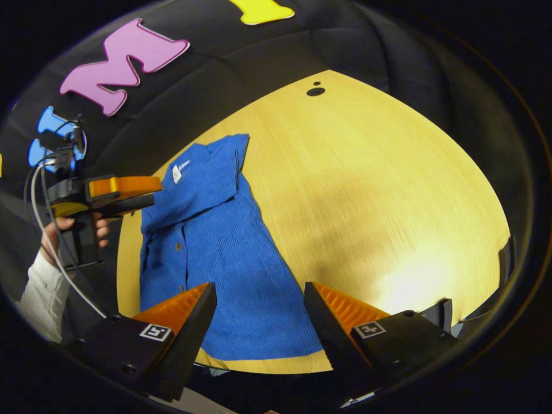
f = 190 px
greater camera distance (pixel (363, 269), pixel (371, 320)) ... pixel (363, 269)
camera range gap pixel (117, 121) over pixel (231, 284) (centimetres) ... 8.9
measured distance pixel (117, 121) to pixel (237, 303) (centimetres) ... 67.2
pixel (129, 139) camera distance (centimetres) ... 44.9
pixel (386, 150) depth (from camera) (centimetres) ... 26.6
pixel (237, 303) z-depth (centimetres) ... 24.9
